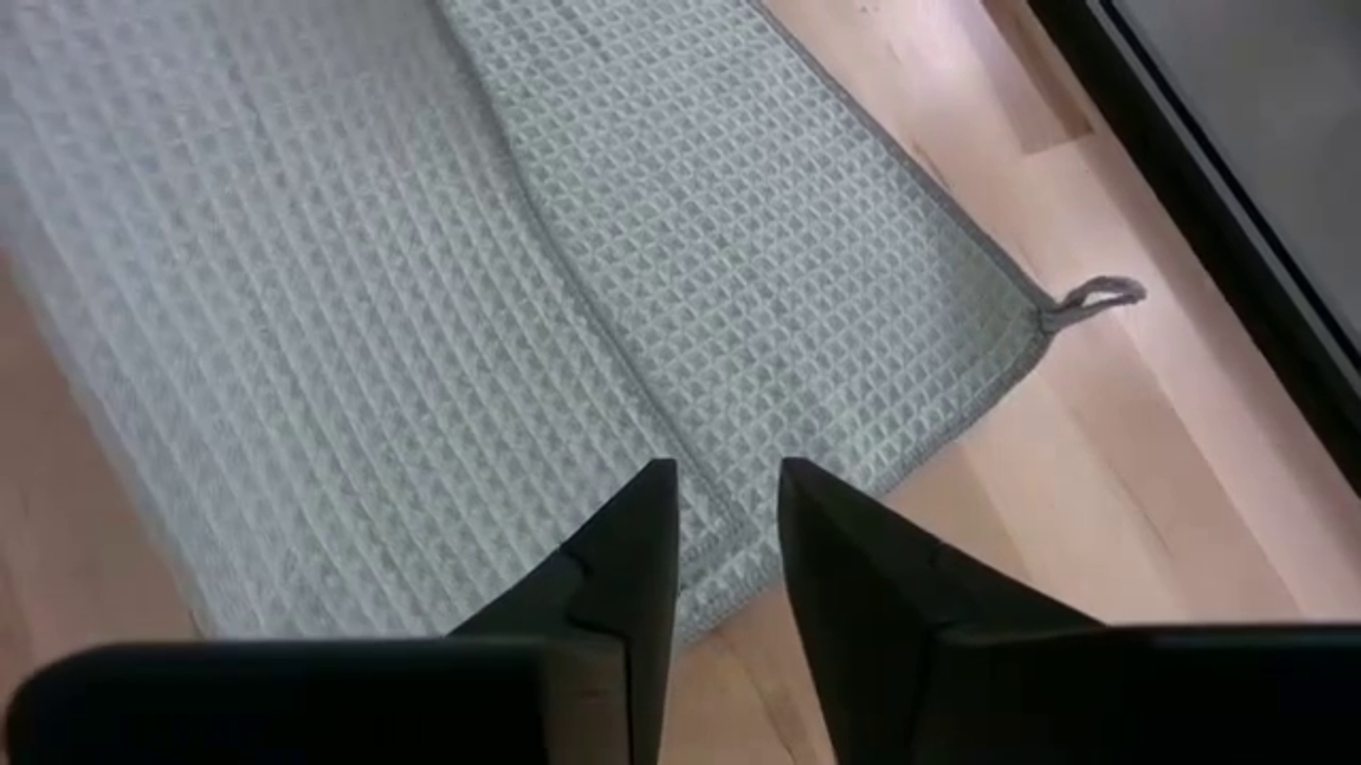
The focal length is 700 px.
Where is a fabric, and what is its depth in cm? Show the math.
Pixel: (464, 251)
Edge pixels: (45, 318), (1040, 318)
Apparent size = 1040 - 45 = 995 px
Physical size ≈ 30.5 cm
Depth = focal length · physical size / apparent size = 700 · 30.5 / 995 = 21.5 cm
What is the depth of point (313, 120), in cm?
21.5
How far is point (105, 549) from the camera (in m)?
0.171
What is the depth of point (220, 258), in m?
0.197
